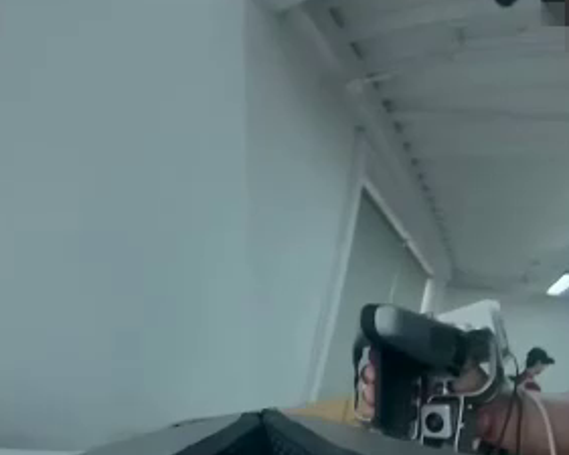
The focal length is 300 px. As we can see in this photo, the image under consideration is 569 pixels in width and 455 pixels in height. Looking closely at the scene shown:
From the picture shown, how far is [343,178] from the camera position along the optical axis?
1.884 metres

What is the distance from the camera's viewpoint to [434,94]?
1823 mm

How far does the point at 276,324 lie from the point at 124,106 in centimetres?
107.2

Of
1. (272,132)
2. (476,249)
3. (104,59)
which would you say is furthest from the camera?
(476,249)

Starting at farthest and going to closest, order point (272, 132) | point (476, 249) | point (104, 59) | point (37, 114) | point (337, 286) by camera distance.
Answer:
point (476, 249) > point (337, 286) > point (272, 132) > point (104, 59) > point (37, 114)

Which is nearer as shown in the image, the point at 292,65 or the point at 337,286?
the point at 292,65

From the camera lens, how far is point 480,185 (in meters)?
2.556

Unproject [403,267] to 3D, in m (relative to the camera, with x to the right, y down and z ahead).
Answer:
(1.429, 0.462, 3.557)

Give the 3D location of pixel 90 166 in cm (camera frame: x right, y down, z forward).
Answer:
(-50.6, -17.2, 70.8)

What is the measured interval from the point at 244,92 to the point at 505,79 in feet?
4.905

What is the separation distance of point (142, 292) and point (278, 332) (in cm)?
73.3

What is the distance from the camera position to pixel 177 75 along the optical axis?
0.930 meters

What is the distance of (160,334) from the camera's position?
86.3cm

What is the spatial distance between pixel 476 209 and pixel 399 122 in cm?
149.6

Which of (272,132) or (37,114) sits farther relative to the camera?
(272,132)

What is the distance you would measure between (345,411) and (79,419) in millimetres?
1775

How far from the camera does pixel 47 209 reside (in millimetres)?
617

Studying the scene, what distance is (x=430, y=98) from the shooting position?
1.864 metres

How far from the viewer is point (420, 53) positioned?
1.581 m

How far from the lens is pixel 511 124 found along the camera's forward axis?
5.934 feet

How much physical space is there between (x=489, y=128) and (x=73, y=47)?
2336 mm

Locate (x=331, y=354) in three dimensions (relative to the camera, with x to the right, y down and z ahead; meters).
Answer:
(0.378, 0.981, 2.245)
